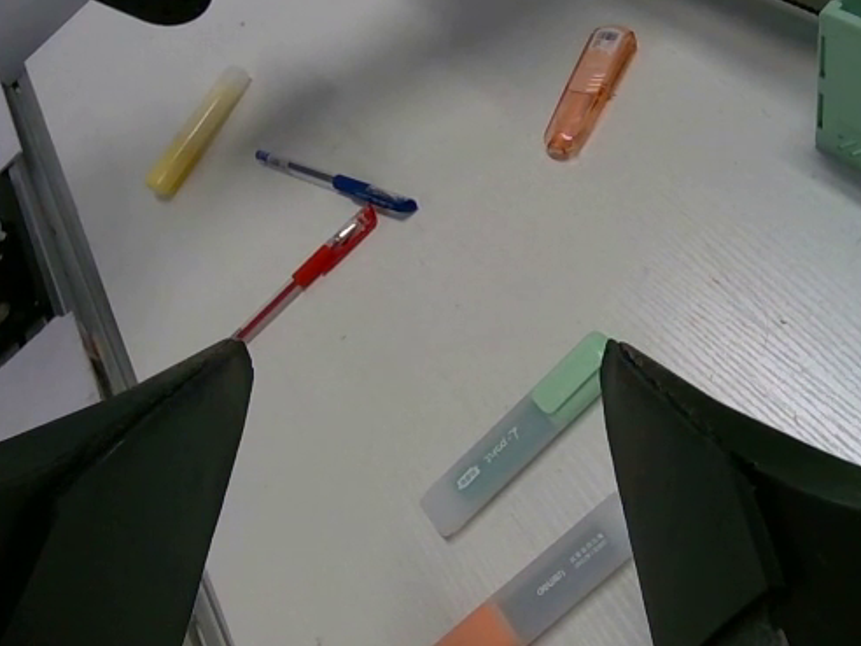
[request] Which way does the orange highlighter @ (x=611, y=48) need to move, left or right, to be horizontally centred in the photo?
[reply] Left.
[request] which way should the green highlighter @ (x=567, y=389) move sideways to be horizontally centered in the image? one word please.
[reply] Left.
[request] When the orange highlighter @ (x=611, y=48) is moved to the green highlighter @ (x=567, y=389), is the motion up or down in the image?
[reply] Down.
